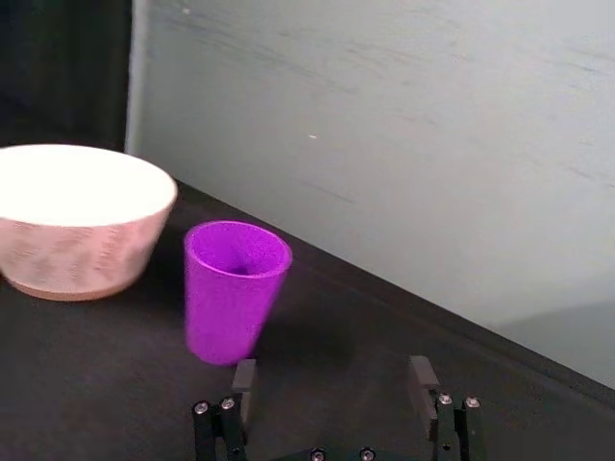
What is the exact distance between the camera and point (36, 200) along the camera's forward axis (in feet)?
0.992

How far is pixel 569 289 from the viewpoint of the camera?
63.3 cm

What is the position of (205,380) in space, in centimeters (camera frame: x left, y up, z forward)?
(6.7, -9.9, 24.8)

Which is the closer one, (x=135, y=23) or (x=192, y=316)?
(x=192, y=316)

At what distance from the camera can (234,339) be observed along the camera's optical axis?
0.812 feet

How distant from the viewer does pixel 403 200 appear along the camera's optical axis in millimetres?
692

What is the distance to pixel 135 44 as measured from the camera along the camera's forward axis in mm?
794

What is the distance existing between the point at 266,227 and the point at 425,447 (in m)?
0.274

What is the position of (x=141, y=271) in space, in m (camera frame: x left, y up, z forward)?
(0.136, -0.033, 0.310)

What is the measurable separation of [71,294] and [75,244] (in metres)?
0.052

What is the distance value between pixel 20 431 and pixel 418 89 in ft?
2.076

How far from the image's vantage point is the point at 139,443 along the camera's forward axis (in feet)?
0.672

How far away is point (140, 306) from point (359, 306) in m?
0.199

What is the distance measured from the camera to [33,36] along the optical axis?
70.0 cm

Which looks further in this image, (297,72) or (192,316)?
(297,72)

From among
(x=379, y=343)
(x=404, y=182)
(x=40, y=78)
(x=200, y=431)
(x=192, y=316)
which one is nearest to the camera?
(x=200, y=431)

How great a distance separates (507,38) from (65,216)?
609 mm

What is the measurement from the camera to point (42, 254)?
228 mm

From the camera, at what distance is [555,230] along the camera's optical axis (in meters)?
0.608

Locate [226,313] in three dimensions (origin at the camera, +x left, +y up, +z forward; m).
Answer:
(0.049, -0.050, 0.230)

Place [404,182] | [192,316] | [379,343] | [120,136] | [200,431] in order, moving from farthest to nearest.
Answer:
[120,136] > [404,182] > [379,343] > [192,316] > [200,431]

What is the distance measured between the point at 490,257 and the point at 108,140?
82.8 cm

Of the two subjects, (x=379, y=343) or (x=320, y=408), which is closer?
(x=320, y=408)
